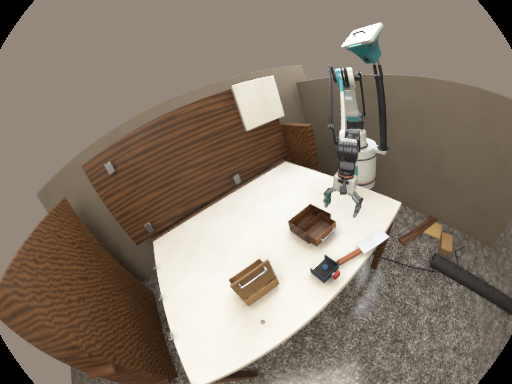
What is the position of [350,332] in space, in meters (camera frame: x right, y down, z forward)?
(0.688, 1.022, 0.865)

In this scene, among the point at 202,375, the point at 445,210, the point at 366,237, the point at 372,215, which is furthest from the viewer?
the point at 445,210

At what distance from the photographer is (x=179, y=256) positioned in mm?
1068

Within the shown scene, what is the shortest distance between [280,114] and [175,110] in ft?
3.370

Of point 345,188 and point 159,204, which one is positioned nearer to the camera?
point 345,188

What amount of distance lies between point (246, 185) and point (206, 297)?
103.7cm

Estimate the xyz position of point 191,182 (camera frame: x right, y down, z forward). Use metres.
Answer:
(-0.563, -0.083, 1.472)

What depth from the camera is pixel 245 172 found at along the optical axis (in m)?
1.735

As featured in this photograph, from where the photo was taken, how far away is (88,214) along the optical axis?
1.242 m

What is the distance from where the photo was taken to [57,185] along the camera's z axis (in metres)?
0.955

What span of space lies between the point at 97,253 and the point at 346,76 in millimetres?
2144

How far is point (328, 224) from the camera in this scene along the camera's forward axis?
93.7cm

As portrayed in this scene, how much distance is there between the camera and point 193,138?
1355 millimetres

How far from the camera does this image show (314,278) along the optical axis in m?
0.706

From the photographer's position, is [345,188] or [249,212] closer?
[345,188]

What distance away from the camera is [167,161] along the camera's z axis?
51.17 inches

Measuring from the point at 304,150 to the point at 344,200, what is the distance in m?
0.788

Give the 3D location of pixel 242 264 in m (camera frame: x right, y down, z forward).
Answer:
(-0.073, 0.390, 0.896)

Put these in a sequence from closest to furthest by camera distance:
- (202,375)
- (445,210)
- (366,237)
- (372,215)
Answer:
(202,375) → (366,237) → (372,215) → (445,210)

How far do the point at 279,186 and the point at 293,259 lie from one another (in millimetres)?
707

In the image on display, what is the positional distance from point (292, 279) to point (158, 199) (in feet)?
4.013

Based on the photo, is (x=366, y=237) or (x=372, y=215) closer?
(x=366, y=237)

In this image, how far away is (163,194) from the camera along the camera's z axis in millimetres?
1364
